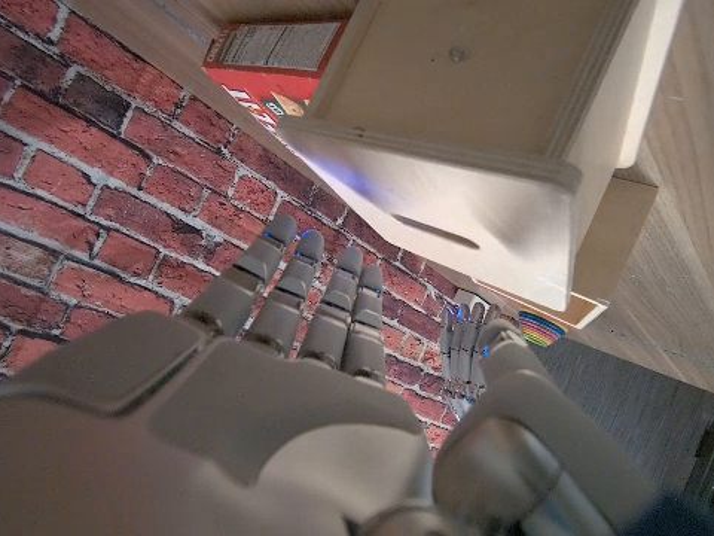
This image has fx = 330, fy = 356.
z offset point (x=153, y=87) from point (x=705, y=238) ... 0.364 m
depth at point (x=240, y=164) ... 0.714 m
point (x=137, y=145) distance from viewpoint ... 0.633 m
